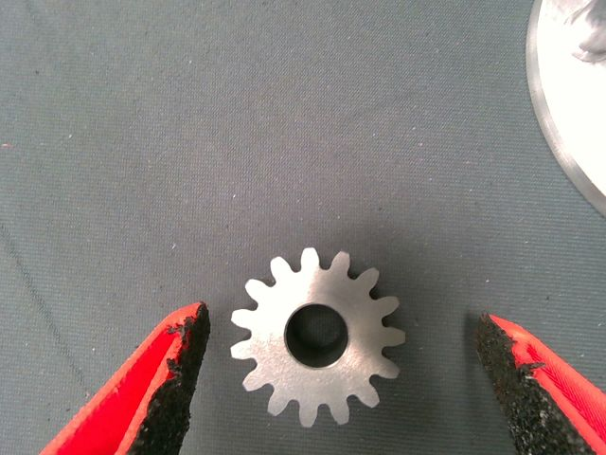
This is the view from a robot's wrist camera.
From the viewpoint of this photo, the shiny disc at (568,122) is 111 mm away.
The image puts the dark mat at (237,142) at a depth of 119 mm.
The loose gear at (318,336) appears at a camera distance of 109 mm.
